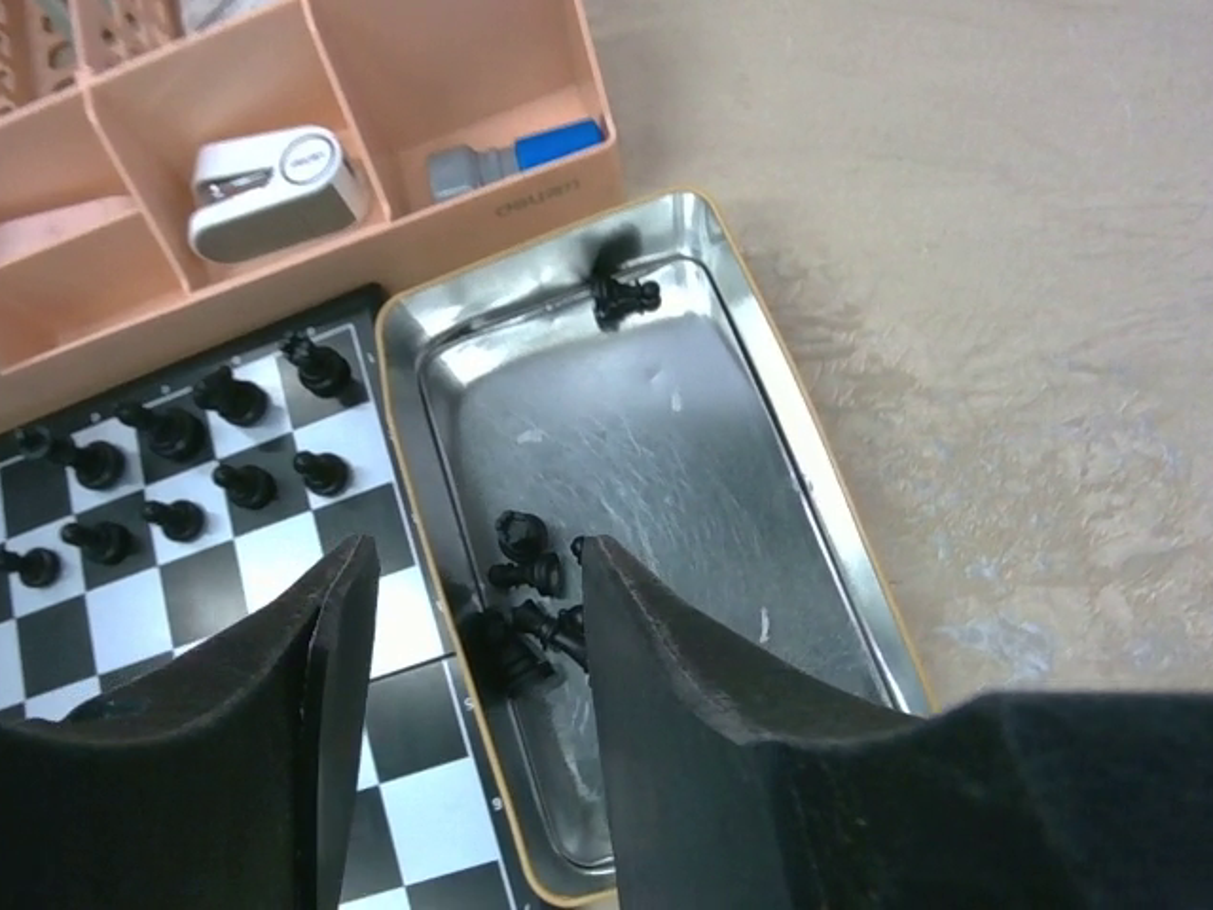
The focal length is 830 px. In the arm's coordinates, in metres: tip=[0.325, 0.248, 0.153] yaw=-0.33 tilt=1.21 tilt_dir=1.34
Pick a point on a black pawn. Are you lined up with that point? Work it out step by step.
Black pawn: pixel (245, 482)
Where the gripper would land, going straight down: (586, 628)
Offset right in the image ≈ -0.116 m
Offset up in the image ≈ 0.052 m
Image right, in the arm's axes = (cos(yaw), sin(yaw)) = (cos(-0.33), sin(-0.33)) = (0.946, -0.324)
Image up, in the arm's axes = (-sin(yaw), cos(yaw)) = (0.324, 0.946)
Move = offset right * image right + offset up * image up = -0.116 * (0.946, -0.324) + 0.052 * (0.324, 0.946) = (-0.093, 0.087) m
Target = tip + move = (0.325, 0.248) + (-0.093, 0.087) = (0.232, 0.335) m
Length of the move = sqrt((-0.093)^2 + 0.087^2) = 0.127 m
Lined up (within 0.02 m)? 0.127 >= 0.02, so no
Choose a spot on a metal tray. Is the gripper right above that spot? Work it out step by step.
Metal tray: pixel (630, 431)
Where the gripper would land, going straight down: (586, 628)
Offset right in the image ≈ 0.018 m
Offset up in the image ≈ 0.068 m
Image right, in the arm's axes = (cos(yaw), sin(yaw)) = (cos(-0.33), sin(-0.33)) = (0.946, -0.324)
Image up, in the arm's axes = (-sin(yaw), cos(yaw)) = (0.324, 0.946)
Move = offset right * image right + offset up * image up = 0.018 * (0.946, -0.324) + 0.068 * (0.324, 0.946) = (0.039, 0.058) m
Target = tip + move = (0.325, 0.248) + (0.039, 0.058) = (0.364, 0.306) m
Length of the move = sqrt(0.039^2 + 0.058^2) = 0.070 m
Lined up (within 0.02 m)? 0.070 >= 0.02, so no
